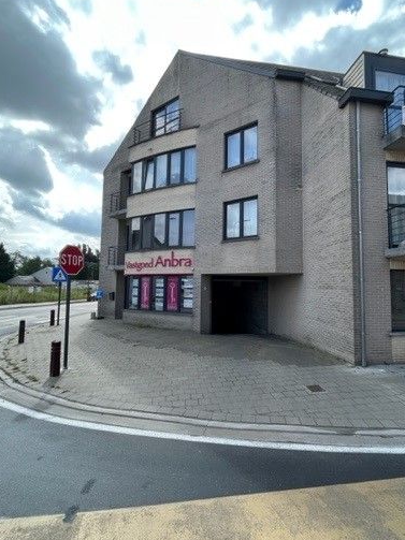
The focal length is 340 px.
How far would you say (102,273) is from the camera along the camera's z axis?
20.9 meters

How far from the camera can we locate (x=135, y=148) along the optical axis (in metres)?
18.1

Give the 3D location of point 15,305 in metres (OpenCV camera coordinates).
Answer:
(-19.04, 3.58, 35.47)

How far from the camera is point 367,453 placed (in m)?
4.48

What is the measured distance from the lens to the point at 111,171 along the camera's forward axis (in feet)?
70.3

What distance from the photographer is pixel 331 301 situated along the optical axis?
10077mm

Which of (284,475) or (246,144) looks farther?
(246,144)

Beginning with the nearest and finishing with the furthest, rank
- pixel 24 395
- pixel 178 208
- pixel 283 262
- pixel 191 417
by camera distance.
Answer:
pixel 191 417 < pixel 24 395 < pixel 283 262 < pixel 178 208

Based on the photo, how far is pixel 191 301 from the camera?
1514cm

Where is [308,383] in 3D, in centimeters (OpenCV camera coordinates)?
(234, 250, 739)

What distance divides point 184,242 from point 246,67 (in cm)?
771

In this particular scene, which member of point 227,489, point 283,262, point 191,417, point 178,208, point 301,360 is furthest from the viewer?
point 178,208

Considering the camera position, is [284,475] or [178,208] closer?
[284,475]

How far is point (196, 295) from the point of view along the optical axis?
14.9 m

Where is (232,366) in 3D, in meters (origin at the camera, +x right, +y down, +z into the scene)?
(0.80, 2.54, 8.92)

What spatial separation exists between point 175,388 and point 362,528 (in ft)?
15.3

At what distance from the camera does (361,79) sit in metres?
10.7

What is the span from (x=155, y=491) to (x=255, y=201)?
10.8 metres

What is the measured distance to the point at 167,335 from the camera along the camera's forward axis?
13.8 metres

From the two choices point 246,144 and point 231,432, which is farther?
point 246,144

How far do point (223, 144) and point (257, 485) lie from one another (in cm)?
1304

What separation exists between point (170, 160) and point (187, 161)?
109cm

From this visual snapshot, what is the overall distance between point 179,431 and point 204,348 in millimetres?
5990
